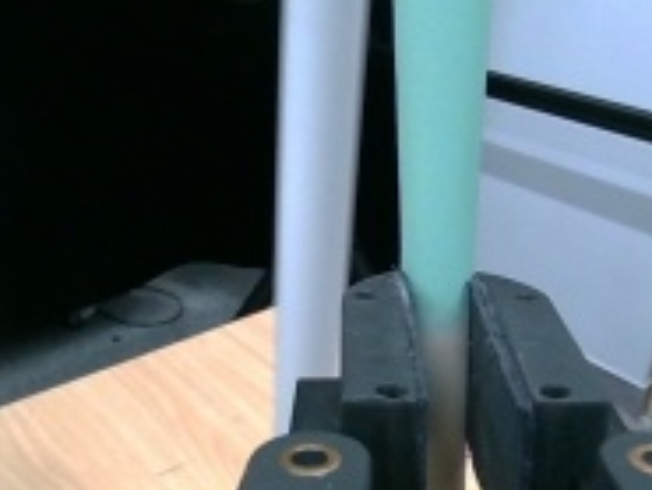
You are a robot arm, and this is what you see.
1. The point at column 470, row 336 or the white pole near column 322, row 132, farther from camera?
The white pole near column 322, row 132.
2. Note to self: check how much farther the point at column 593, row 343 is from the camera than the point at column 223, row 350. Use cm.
~91.5 centimetres.
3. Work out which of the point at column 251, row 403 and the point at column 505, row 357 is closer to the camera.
The point at column 505, row 357.
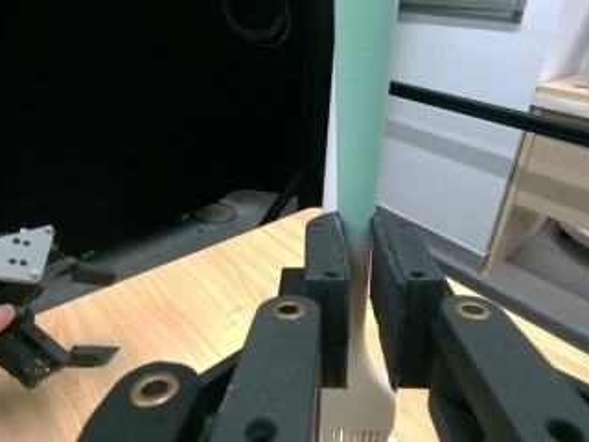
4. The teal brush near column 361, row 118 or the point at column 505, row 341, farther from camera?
The teal brush near column 361, row 118.
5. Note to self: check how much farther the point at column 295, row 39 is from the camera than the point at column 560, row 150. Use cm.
~39.6 centimetres.
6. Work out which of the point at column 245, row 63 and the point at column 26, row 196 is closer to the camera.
The point at column 26, row 196.
